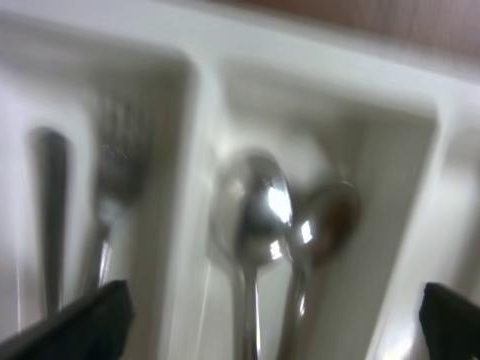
| the shiny metal spoon at (327, 219) lateral side relative to the gripper | Right. |
| forward gap from the fingertips along the gripper's pointing direction to the shiny metal spoon at (327, 219) | 9.5 centimetres. |
